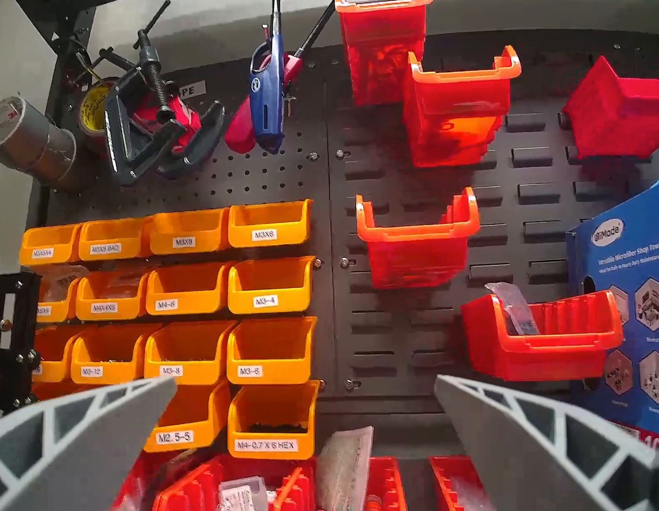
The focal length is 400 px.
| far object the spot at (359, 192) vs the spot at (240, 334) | the spot at (359, 192) |
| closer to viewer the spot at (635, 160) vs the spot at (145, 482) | the spot at (145, 482) |
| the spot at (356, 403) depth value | 47.2 centimetres |
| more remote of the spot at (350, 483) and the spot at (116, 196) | the spot at (116, 196) |
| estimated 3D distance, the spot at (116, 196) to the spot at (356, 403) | 46.0 centimetres |
